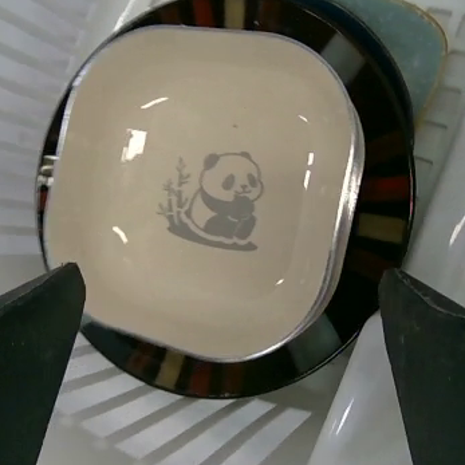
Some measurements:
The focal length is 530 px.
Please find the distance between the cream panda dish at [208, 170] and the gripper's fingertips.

12.5 centimeters

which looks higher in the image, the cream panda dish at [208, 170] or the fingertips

the cream panda dish at [208, 170]

